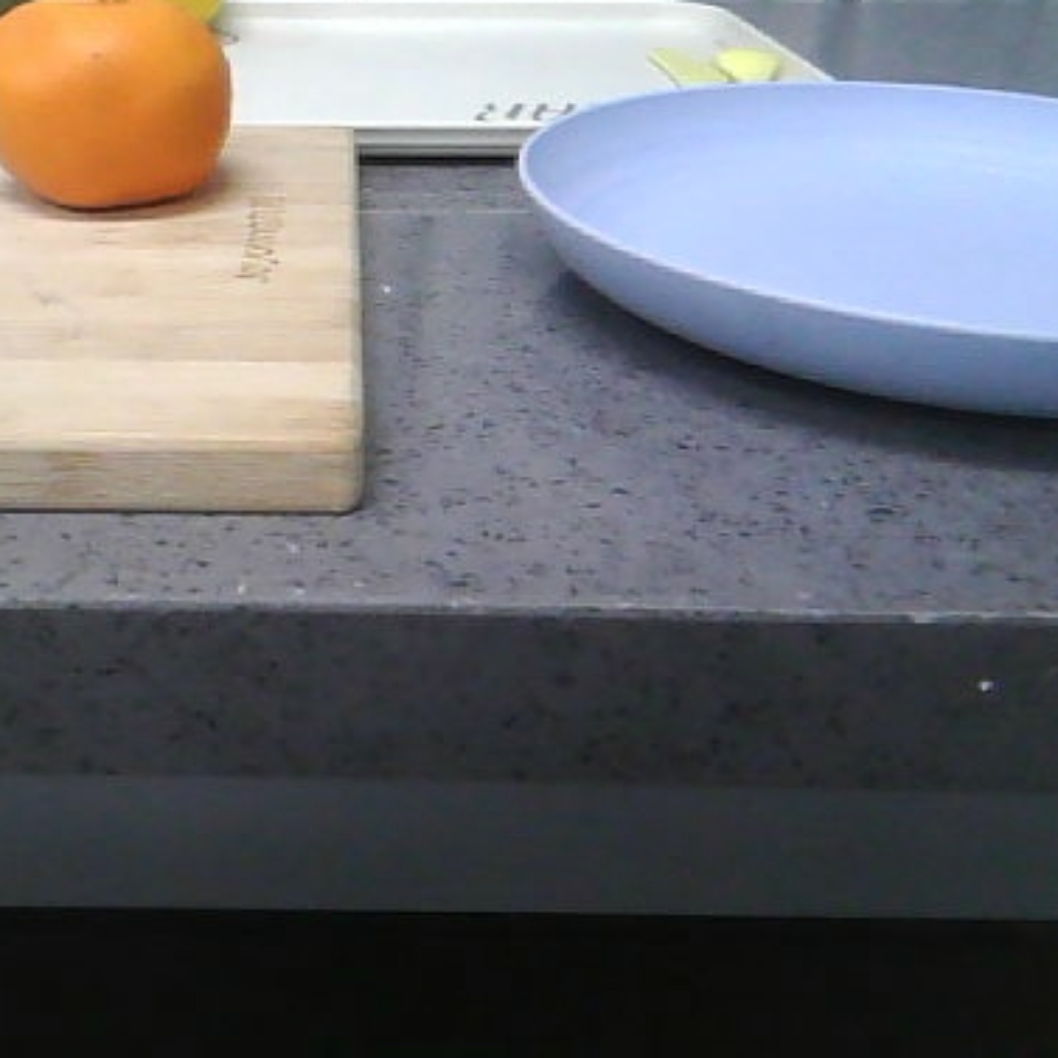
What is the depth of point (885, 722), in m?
0.252
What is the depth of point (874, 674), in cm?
24.8
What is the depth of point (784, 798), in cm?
28.6
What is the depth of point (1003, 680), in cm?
24.8
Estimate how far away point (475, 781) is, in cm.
28.5
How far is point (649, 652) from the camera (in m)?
0.247
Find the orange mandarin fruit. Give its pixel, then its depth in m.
(77, 99), 0.367 m
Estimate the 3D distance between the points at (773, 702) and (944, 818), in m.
0.066
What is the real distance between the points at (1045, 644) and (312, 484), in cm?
13.5
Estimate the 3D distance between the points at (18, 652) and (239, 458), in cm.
5.5
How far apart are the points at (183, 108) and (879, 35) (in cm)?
60.6
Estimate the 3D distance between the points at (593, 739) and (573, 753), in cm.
0.5
